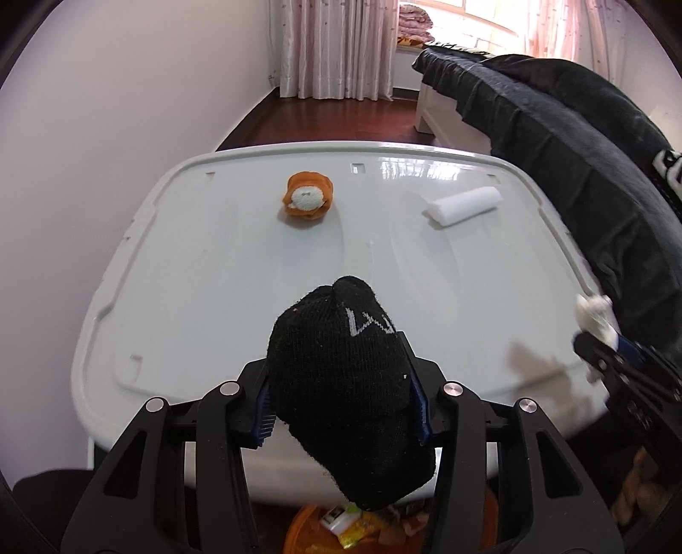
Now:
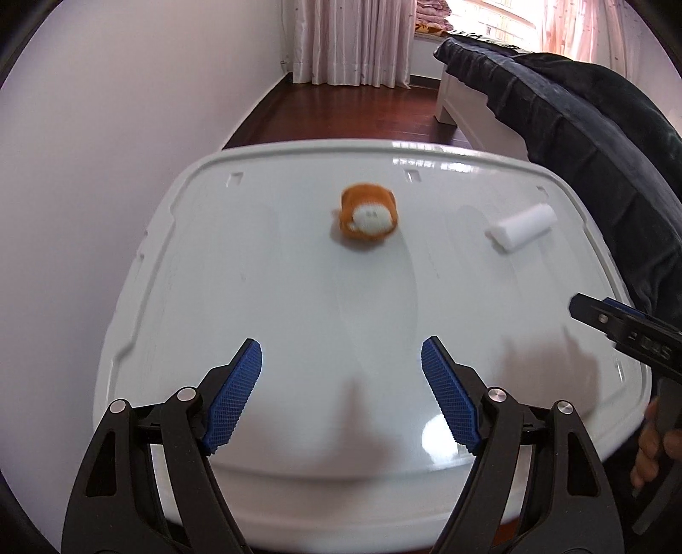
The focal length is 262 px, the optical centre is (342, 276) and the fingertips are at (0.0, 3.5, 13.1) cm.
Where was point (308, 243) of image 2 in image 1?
[260, 224]
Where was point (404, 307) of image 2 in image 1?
[332, 270]
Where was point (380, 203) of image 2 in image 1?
[315, 185]
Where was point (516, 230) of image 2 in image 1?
[452, 207]
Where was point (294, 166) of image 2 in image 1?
[258, 166]
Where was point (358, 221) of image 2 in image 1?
[296, 201]
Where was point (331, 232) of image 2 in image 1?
[278, 214]
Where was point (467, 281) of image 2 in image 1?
[397, 250]
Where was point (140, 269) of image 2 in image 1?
[125, 248]
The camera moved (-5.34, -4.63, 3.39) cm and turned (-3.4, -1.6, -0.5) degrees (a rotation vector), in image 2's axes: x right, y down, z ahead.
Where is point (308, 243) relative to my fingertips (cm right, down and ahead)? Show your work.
In image 1: (260, 224)
Lens distortion: too large to triangulate
Depth by eye: about 24.4 cm
Right of the camera = (x - centre x) * depth / focal length = (308 - 342) * 24.4 / 262 = -3.2 cm
Down from the camera = (y - centre y) * depth / focal length = (243 - 276) * 24.4 / 262 = -3.1 cm
From the fingertips = (right, down, depth) - fingertips = (-3.2, -3.1, 24.4) - (0.0, 3.5, 13.1) = (-3.2, -6.6, 11.3) cm
Between the fingers? no
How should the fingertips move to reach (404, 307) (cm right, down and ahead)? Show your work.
In image 1: (332, 270)
Lens distortion: small
Corrected for the turn = (332, 270) rotated by (3.4, 1.6, 0.5) degrees = (339, 254)
Disparity in x = 339 - 404 = -65 px
Pixels from centre = 339 - 342 = -3 px
Depth = (focal length * move right - pixels from centre * move ahead) / disparity = (262 * (-5.34) - (-3) * 3.39) / (-65) = (-1399.08 - (-10.17)) / (-65) = -1388.91 / (-65) = 21.4 cm
Right of the camera: about 5.2 cm
Down from the camera: about 2.6 cm
From the fingertips = (right, down, depth) - fingertips = (5.2, 2.6, 21.4) - (0.0, 3.5, 13.1) = (5.2, -0.9, 8.3) cm
Between the fingers? no
